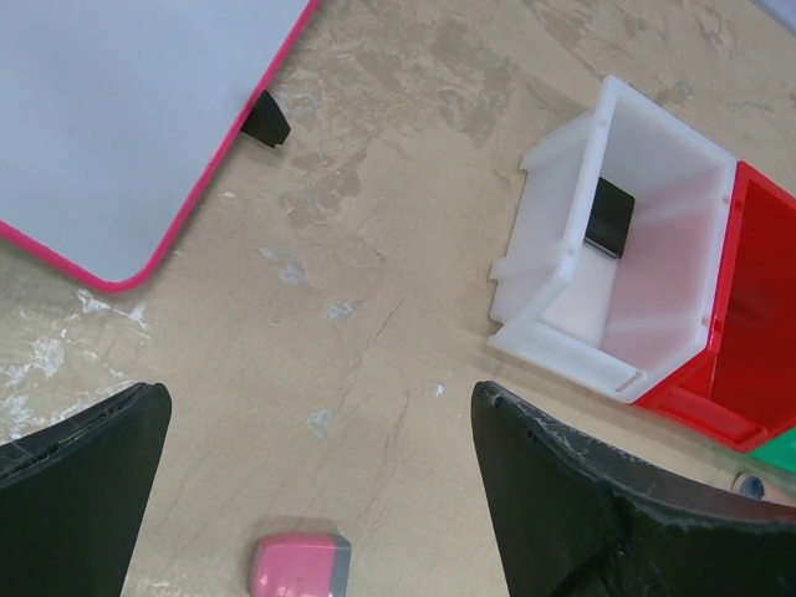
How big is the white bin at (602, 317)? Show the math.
Actual size ≈ 18.8 cm
Edge pixels: (577, 382), (654, 104)
Size in pixels = √((654 − 577)² + (382 − 104)²) = 288 px
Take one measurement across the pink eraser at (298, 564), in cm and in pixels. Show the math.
Actual size ≈ 5.3 cm
Edge pixels: (253, 564), (348, 564)
Size in pixels = 348 − 253 = 95 px
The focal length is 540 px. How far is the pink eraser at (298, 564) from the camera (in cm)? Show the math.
Depth = focal length × actual size / size in pixels = 540 × 5.3 / 95 = 30.1 cm
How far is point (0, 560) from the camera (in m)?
0.075
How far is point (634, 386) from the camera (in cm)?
35.8
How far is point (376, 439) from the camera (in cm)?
33.7
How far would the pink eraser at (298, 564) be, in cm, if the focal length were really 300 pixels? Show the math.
Depth = focal length × actual size / size in pixels = 300 × 5.3 / 95 = 16.7 cm
